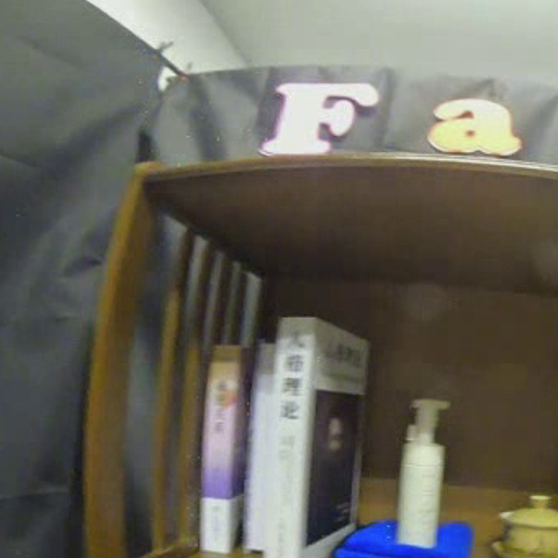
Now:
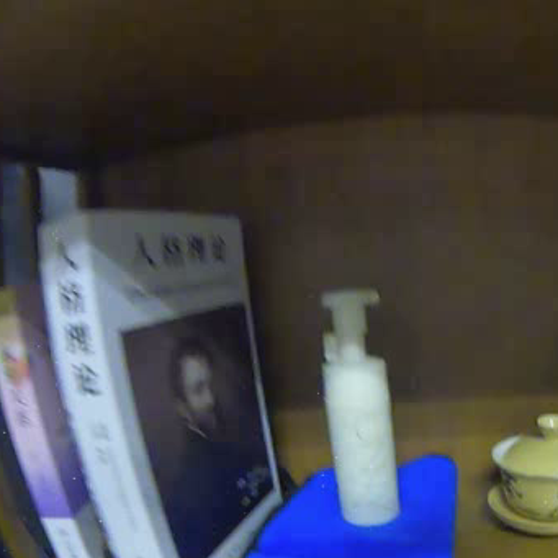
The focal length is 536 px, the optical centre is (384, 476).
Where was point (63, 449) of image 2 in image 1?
[238, 454]
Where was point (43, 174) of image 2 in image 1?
[247, 274]
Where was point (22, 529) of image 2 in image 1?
[191, 500]
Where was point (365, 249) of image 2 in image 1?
[440, 376]
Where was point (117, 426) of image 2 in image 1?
[299, 441]
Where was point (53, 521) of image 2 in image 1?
[211, 500]
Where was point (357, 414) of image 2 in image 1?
[422, 475]
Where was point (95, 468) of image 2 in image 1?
[269, 465]
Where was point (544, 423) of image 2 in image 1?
[533, 499]
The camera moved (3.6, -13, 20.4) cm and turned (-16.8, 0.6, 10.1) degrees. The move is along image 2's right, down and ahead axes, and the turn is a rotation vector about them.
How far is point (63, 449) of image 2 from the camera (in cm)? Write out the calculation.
In image 1: (238, 454)
Lens distortion: too large to triangulate
Depth by eye ≈ 30.3 cm
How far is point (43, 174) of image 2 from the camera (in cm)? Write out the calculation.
In image 1: (247, 274)
Lens distortion: too large to triangulate
Depth by eye ≈ 29.2 cm
